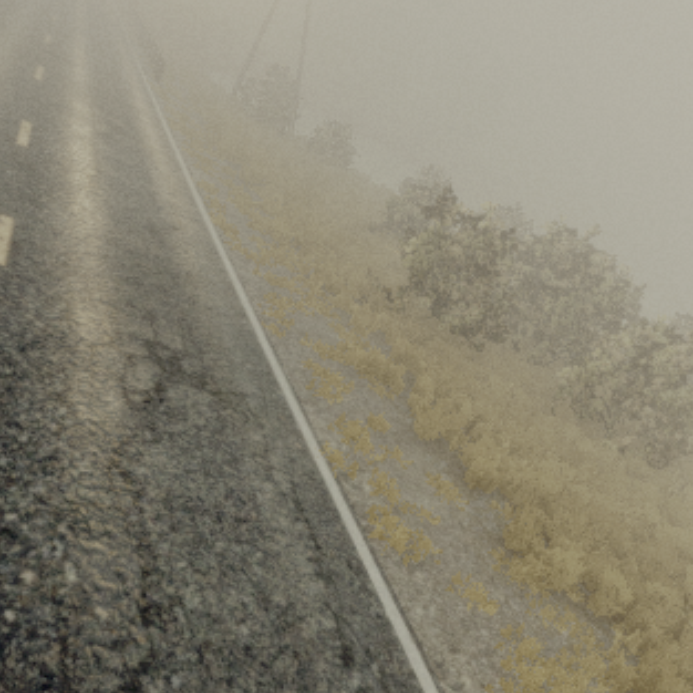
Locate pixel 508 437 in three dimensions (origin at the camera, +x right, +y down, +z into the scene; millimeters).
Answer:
(2815, 1577, 11890)

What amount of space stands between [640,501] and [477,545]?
498 centimetres

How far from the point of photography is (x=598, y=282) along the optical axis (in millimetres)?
17340

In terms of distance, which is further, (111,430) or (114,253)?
(114,253)

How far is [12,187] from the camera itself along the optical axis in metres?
11.8

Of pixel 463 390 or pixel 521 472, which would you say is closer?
pixel 521 472

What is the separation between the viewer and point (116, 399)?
24.8 ft

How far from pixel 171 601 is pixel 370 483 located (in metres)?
3.77

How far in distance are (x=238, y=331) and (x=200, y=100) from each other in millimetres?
24828

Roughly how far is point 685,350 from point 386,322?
6196 millimetres

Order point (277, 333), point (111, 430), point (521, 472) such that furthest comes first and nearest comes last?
1. point (277, 333)
2. point (521, 472)
3. point (111, 430)

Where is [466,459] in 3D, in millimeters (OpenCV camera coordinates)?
(1865, 1745, 10634)

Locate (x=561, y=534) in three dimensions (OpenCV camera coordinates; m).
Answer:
(3.03, 2.65, 9.53)

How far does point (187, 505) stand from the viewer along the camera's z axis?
6.48 meters

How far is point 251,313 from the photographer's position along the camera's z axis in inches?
470

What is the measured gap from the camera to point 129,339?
890 centimetres

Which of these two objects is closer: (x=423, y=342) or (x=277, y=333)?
(x=277, y=333)

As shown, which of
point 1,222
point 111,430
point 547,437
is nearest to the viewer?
point 111,430

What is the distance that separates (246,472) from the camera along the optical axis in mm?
7453

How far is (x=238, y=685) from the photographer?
4911 millimetres

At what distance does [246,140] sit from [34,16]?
1055cm

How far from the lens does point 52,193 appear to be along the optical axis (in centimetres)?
1239

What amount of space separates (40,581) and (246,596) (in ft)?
5.06
